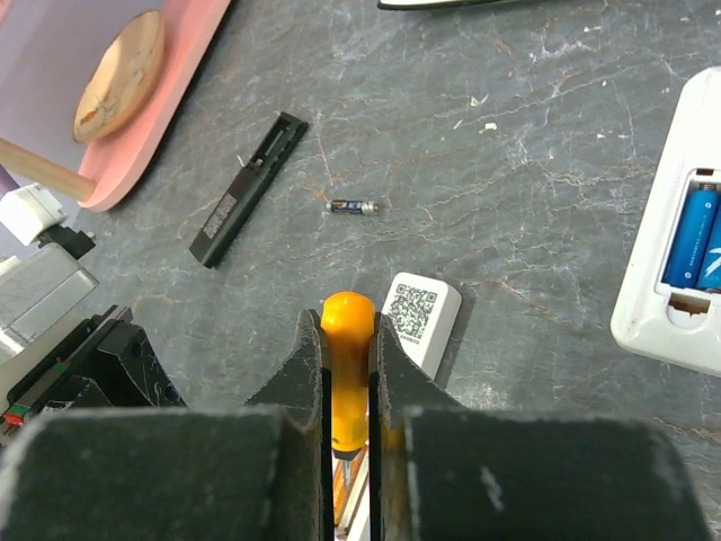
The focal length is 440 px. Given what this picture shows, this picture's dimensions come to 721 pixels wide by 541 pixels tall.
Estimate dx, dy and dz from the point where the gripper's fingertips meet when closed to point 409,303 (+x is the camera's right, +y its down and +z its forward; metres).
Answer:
(0.030, 0.000, 0.093)

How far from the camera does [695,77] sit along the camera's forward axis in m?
0.195

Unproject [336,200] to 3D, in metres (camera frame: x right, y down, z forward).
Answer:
(-0.016, -0.053, 0.327)

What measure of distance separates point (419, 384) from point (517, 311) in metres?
0.144

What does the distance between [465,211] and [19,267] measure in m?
0.214

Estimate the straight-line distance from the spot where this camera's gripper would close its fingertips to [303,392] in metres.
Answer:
0.062

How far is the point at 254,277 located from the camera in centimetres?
35.0

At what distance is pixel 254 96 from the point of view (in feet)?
1.475

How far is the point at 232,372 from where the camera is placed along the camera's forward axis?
0.328m

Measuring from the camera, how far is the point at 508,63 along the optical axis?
0.277 meters

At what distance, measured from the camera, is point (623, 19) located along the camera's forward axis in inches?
9.54

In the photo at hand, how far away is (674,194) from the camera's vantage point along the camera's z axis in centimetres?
18.1

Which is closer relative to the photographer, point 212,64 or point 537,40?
point 537,40

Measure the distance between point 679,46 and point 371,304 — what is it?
22.0 cm

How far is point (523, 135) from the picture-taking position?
0.833ft

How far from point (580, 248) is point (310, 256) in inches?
7.06

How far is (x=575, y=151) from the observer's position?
23.3cm

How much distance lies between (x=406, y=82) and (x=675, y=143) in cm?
19.0

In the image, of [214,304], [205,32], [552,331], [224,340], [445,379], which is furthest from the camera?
[205,32]

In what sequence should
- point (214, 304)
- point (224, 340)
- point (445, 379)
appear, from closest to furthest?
point (445, 379), point (224, 340), point (214, 304)

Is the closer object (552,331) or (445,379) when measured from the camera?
(552,331)

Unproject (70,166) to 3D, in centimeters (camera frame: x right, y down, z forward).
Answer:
(-44.1, -16.1, 66.7)

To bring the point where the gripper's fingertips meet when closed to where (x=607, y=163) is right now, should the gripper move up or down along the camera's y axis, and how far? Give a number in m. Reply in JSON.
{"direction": "up", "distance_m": 0.072}

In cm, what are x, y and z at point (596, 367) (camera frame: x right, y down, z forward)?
(10.5, 4.3, 19.3)

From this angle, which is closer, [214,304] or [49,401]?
[49,401]

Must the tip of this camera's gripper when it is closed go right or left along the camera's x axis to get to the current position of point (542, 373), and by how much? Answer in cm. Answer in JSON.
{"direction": "right", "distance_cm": 8.8}

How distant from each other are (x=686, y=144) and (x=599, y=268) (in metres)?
0.062
